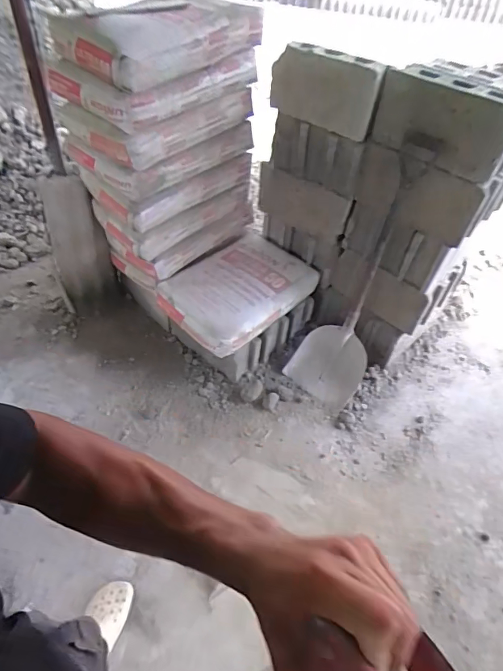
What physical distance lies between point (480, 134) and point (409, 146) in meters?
0.200

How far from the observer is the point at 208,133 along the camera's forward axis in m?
1.432

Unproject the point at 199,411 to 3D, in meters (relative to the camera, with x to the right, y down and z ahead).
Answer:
(-0.194, 0.283, 1.663)

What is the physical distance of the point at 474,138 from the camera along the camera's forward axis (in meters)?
1.234

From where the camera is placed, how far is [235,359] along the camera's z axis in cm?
166.7

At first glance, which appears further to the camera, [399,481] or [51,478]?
[399,481]

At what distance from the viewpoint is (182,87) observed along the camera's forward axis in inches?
48.39

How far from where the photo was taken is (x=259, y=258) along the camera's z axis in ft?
5.863

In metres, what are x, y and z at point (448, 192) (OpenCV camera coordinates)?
(0.593, -0.429, 1.339)

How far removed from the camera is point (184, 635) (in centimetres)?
119.3

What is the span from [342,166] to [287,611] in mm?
1493

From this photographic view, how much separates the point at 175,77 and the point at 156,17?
184 millimetres

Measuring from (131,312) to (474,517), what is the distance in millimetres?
1523

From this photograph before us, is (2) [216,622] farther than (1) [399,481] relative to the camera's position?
No

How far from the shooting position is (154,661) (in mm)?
1157

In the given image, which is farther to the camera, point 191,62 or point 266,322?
point 266,322

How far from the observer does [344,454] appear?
155.4 cm

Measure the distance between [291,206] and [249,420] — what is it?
0.853 meters

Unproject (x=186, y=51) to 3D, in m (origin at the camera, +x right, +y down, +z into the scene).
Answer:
(-0.177, -0.776, 1.216)

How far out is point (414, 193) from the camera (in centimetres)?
142.5

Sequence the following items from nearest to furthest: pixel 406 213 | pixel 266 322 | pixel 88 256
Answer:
pixel 406 213
pixel 266 322
pixel 88 256

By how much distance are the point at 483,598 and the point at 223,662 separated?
755mm

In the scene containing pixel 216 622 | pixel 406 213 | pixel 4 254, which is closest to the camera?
pixel 216 622
